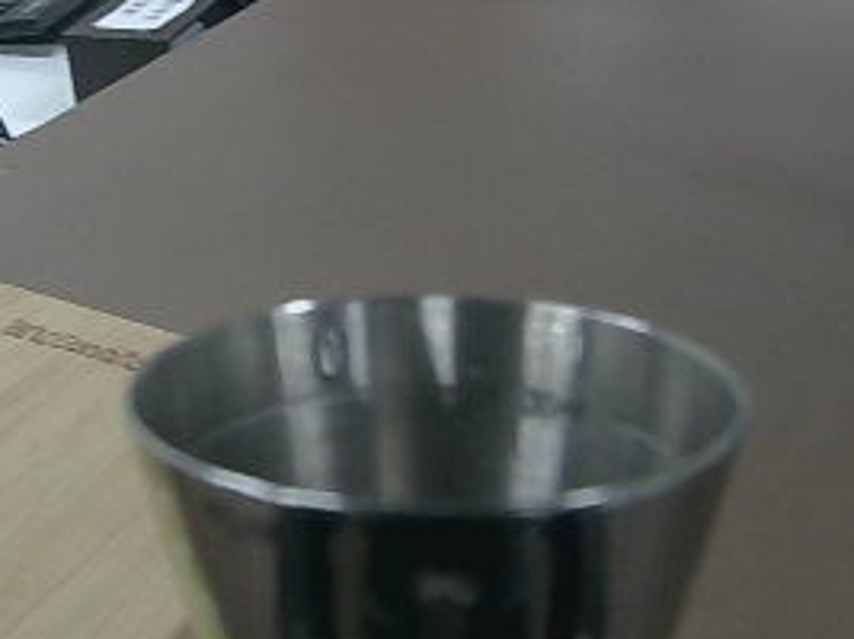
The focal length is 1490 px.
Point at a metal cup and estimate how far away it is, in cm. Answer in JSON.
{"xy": [359, 602], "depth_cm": 13.9}
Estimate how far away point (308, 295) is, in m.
0.59
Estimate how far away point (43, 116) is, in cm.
106.3
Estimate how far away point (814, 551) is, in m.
0.43
